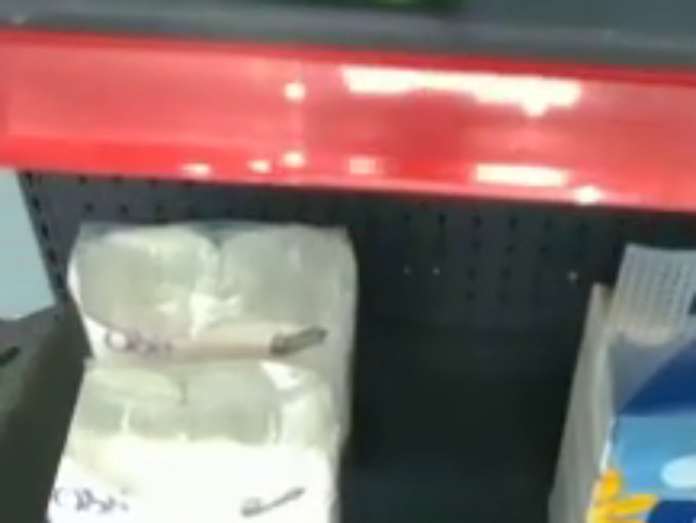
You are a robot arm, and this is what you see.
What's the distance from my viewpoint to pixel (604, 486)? 20.3 inches.
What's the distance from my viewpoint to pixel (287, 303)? 24.1 inches.
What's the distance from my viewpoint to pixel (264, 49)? 12.3 inches.
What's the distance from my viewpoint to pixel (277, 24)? 12.4 inches.
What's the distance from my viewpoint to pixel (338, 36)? 12.3 inches.
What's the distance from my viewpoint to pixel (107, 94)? 12.5 inches.
